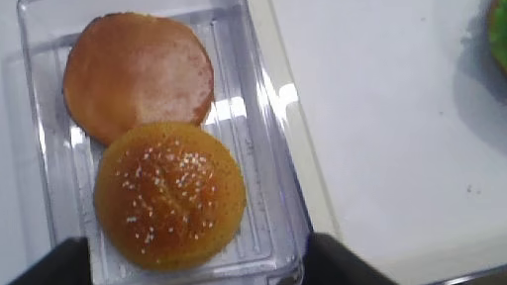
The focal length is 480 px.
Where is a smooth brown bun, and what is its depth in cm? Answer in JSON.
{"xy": [137, 76], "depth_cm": 30.5}
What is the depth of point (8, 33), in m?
0.337
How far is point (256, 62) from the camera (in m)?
0.324
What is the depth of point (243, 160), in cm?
31.7
